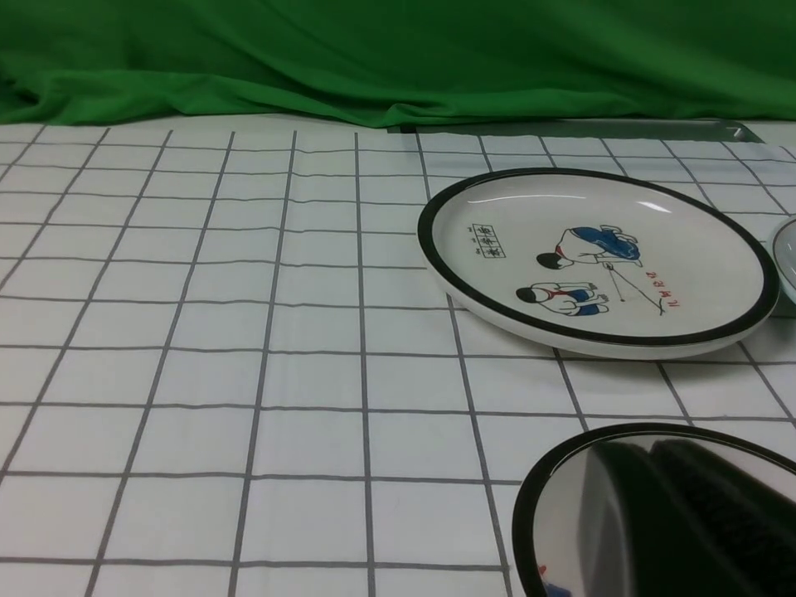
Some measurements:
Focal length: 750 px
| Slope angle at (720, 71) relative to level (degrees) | 63 |
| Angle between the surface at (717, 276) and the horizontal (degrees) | 24 |
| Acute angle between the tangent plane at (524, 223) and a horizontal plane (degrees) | 5 |
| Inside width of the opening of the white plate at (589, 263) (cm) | 17.7 |
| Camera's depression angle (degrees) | 34 |
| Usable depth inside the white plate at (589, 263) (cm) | 1.7 |
